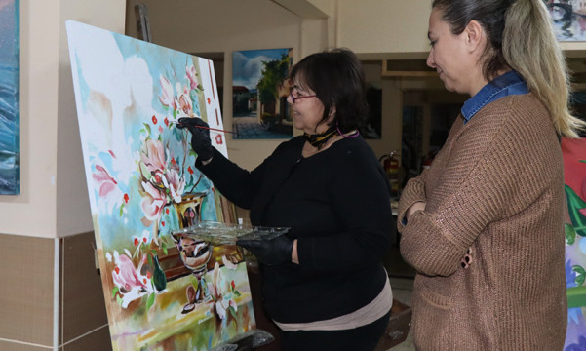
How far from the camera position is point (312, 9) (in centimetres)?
416

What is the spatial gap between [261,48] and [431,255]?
12.4 ft

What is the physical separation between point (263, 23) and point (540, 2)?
368 centimetres

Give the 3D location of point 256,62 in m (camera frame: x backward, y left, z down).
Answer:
(-4.57, 0.28, -0.88)

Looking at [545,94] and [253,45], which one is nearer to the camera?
[545,94]

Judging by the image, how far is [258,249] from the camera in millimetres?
1487

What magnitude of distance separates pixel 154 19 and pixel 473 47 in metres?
4.16

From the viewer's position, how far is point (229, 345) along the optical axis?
1.71 metres

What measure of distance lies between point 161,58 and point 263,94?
114 inches

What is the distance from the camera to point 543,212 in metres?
0.98

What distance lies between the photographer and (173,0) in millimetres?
4757

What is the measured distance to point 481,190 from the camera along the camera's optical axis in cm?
95

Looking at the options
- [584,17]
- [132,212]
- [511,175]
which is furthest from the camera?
[584,17]

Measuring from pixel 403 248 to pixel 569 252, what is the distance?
1.59 meters

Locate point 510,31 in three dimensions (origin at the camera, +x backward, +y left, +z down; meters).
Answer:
(-1.01, -0.37, -0.25)

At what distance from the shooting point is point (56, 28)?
1.57m

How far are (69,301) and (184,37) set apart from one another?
11.4 feet

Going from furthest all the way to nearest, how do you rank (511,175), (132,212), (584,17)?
1. (584,17)
2. (132,212)
3. (511,175)

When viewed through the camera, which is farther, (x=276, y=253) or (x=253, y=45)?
(x=253, y=45)

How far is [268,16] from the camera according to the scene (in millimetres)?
4532

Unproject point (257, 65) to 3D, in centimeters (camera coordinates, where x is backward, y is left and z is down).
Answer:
(-456, 27, -85)

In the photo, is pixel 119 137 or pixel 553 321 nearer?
pixel 553 321

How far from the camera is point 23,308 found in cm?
160
